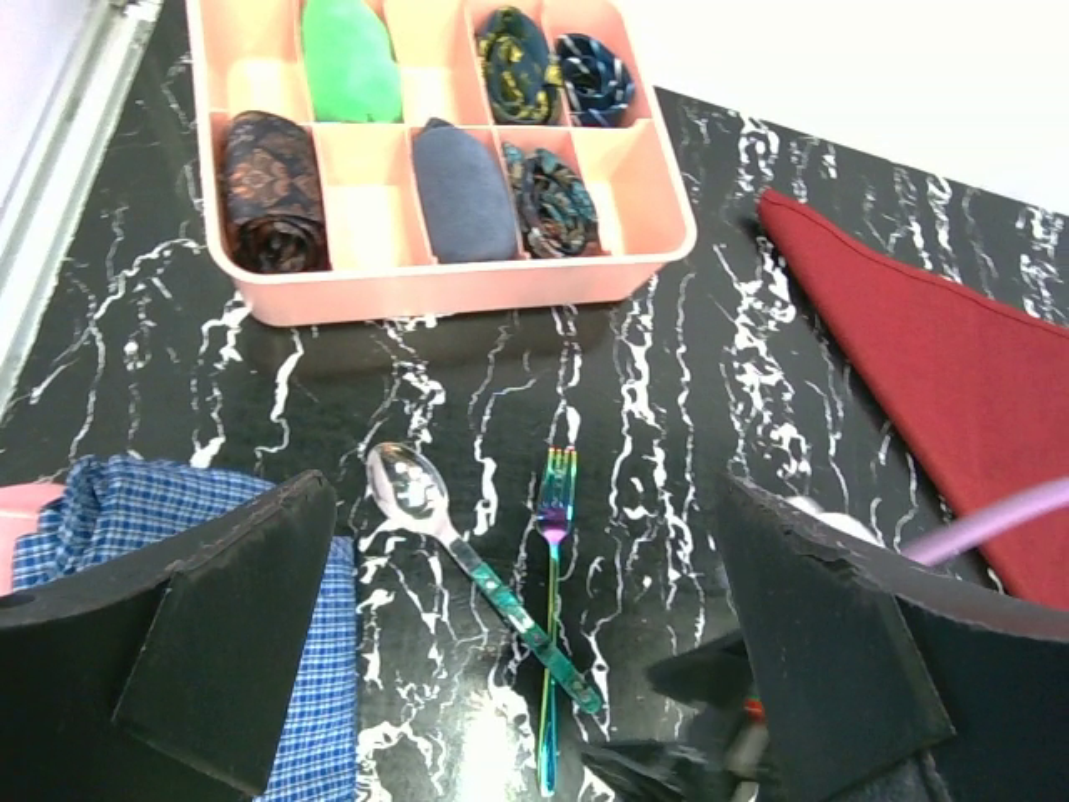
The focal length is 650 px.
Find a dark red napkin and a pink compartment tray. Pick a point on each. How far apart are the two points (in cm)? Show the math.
Dark red napkin: pixel (937, 370), depth: about 57.6 cm
Pink compartment tray: pixel (468, 293), depth: about 43.3 cm
Difference across the image: about 40.5 cm
Depth difference = 57.6 - 43.3 = 14.3 cm
Distance = sqrt(difference across the image^2 + depth difference^2) = sqrt(40.5^2 + 14.3^2) = 43.0 cm
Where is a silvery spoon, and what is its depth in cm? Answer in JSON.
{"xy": [410, 485], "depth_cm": 39.9}
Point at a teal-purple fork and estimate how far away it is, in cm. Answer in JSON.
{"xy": [557, 503], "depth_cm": 44.7}
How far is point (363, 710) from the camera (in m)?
0.38
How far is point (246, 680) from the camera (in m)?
0.10
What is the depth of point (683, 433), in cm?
49.4
